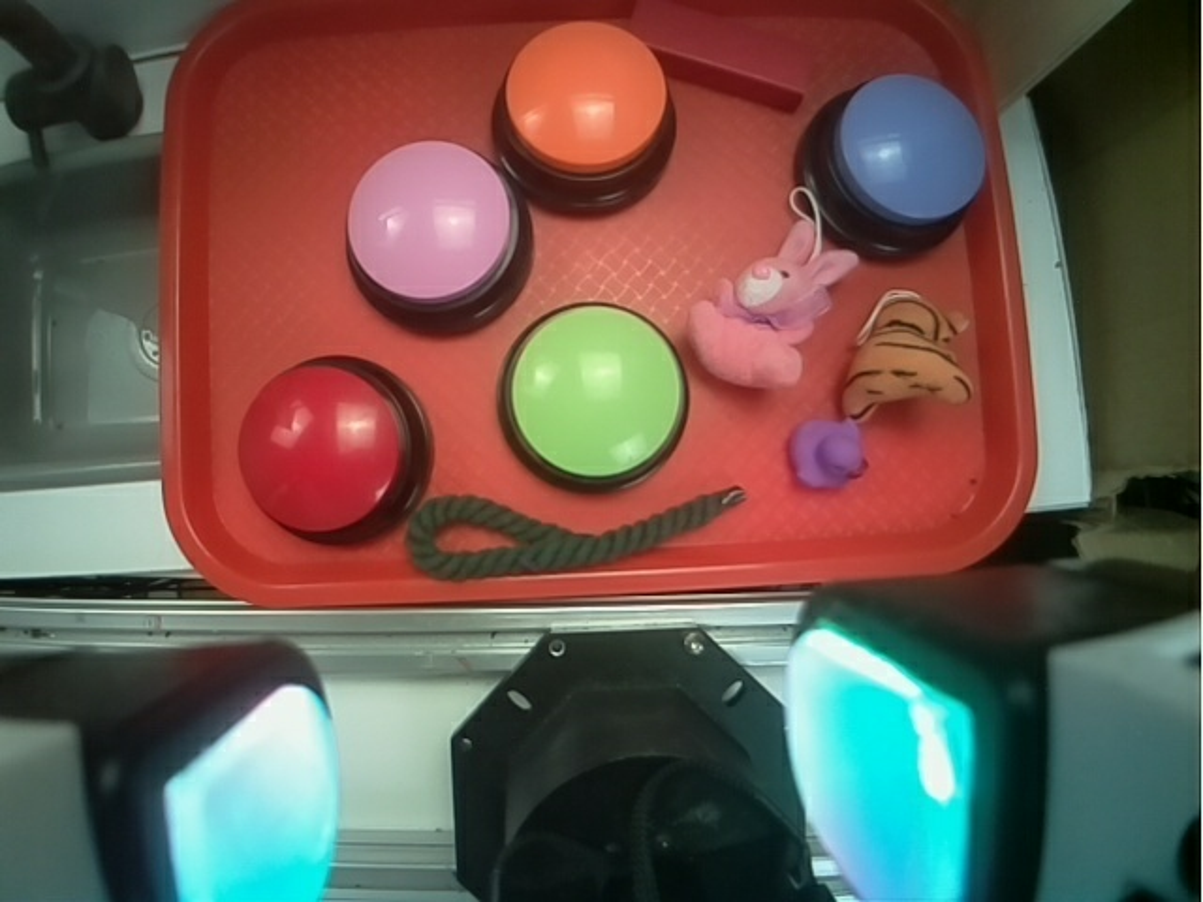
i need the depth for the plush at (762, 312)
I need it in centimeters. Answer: About 27.0 centimeters.
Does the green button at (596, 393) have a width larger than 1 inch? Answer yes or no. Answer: yes
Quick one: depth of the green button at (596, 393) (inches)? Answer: I'd say 10.4 inches.
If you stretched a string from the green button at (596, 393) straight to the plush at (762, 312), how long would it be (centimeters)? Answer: Somewhere around 8.1 centimeters.
